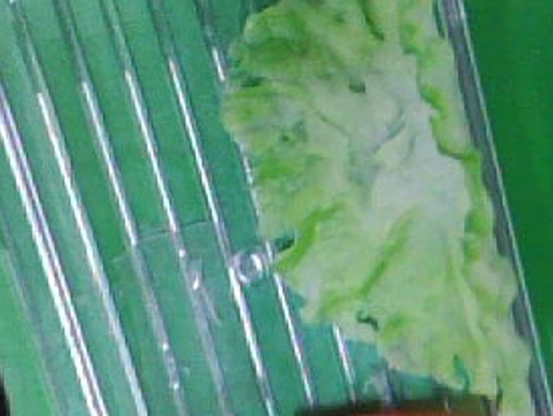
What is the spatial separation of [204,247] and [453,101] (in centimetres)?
10.1

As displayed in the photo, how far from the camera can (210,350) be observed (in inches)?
10.18

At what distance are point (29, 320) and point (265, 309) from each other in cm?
6.1

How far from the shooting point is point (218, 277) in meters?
0.25

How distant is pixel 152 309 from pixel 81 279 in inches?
0.76

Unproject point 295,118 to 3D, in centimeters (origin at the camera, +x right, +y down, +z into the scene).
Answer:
(0.5, -2.1, 23.7)

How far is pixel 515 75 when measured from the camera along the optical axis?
226mm

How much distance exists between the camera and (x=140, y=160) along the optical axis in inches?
9.85

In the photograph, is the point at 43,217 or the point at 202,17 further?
the point at 43,217

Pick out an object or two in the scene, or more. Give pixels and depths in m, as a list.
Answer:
- lettuce (366, 176): 0.238 m

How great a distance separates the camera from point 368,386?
0.25m

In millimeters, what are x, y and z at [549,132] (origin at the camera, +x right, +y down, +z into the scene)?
(64, -18, 228)

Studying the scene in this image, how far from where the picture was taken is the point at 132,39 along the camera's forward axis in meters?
0.24

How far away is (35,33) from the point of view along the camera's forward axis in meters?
0.25

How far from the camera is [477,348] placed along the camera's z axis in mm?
237

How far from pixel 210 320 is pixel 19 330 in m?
0.05

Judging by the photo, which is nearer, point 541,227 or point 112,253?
point 541,227
